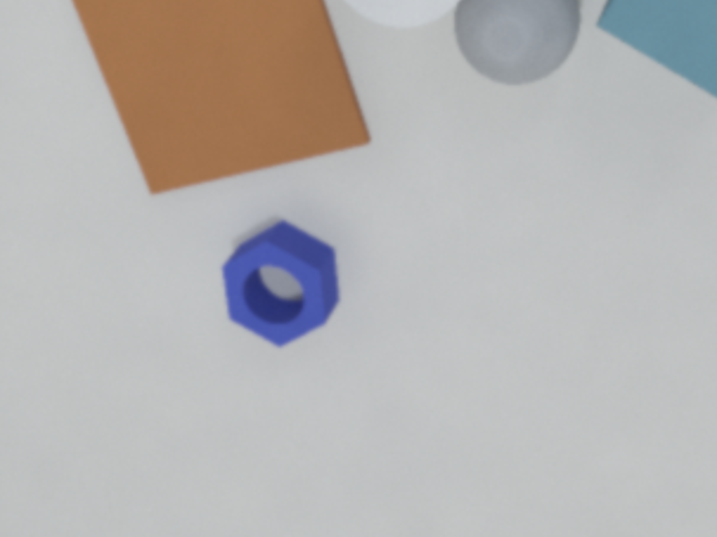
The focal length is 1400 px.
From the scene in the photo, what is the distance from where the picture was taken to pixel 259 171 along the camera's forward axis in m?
0.522

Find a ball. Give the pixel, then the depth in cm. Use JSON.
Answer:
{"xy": [517, 22], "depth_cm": 43.1}

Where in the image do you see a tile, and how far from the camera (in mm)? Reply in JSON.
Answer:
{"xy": [218, 46], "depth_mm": 499}

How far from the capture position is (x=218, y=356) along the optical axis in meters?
0.564

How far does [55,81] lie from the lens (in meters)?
0.529

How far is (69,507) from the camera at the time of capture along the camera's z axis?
623 mm

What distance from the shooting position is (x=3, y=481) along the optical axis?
0.627m

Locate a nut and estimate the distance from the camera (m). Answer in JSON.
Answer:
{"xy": [270, 306], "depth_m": 0.536}
